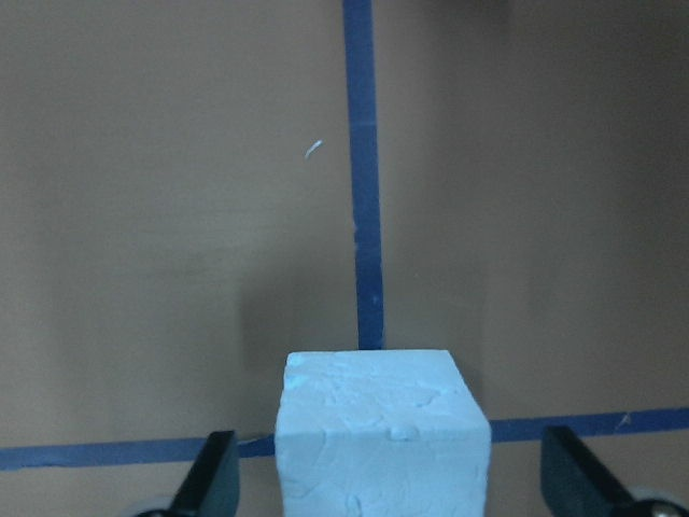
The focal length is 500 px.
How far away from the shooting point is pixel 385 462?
0.442 ft

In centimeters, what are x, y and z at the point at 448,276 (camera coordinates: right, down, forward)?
(3.8, 0.6, 18.6)

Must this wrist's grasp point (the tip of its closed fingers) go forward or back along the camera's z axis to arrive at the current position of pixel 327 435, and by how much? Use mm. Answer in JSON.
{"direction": "back", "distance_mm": 26}

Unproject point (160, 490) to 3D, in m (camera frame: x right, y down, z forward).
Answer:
(-0.075, 0.093, 0.200)

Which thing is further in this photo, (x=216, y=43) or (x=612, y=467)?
(x=612, y=467)

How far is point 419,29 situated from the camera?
16.8cm

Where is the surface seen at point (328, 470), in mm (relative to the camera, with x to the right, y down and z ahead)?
(-5, 57, 135)

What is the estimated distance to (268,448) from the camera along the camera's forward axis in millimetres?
198

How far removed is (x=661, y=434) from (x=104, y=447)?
22.3 cm

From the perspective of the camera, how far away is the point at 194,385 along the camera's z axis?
0.192m

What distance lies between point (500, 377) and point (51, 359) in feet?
0.563

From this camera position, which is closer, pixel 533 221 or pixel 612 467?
pixel 533 221

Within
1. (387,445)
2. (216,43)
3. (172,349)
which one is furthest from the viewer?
(172,349)

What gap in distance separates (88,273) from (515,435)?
0.575 ft

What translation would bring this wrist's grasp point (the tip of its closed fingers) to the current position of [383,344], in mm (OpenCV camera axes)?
(1, -26, 30)

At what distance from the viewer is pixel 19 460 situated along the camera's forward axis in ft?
0.642

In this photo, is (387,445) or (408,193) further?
(408,193)

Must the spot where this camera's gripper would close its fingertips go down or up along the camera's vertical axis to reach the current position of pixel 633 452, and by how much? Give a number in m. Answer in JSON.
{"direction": "down", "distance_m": 0.021}

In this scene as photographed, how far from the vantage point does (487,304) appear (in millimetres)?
189

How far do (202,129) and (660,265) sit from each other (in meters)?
0.175

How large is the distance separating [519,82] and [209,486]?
0.157 metres

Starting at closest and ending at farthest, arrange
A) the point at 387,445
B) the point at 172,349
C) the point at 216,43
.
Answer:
the point at 387,445
the point at 216,43
the point at 172,349

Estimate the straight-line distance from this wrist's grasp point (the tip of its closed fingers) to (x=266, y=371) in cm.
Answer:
5.6

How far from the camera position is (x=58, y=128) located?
17.1cm

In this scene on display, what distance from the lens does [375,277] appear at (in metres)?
0.185

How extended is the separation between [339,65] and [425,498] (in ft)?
0.452

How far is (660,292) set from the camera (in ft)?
0.622
